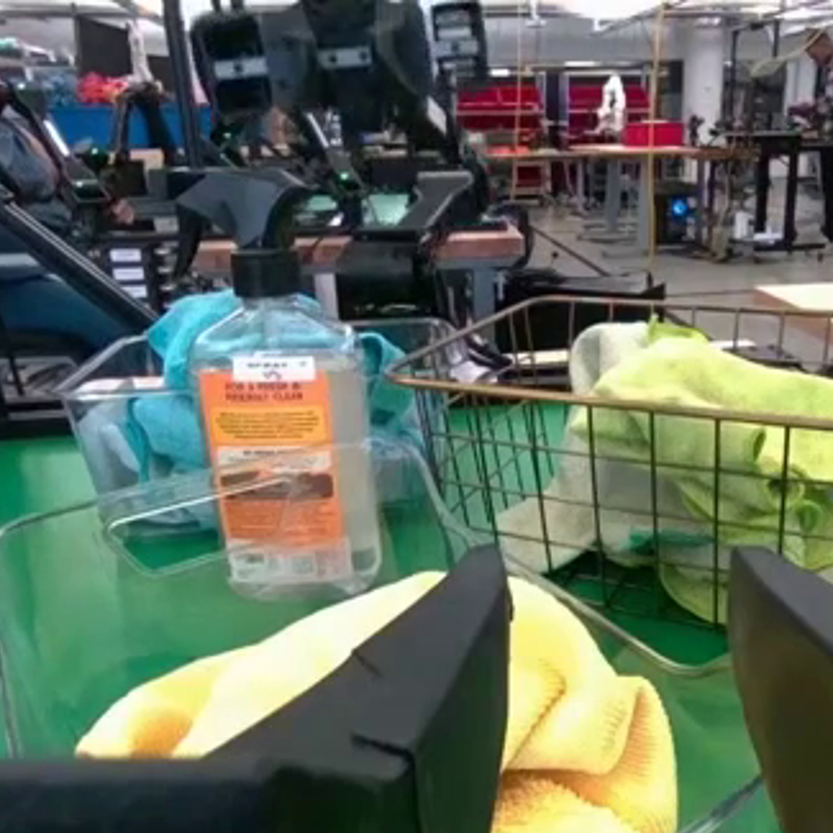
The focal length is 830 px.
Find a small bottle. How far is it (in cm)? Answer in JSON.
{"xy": [272, 357], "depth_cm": 40.0}
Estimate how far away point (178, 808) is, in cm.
3.4
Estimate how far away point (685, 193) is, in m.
5.330
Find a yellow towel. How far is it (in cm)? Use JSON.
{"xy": [585, 785], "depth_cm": 22.2}
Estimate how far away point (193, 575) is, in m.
0.447
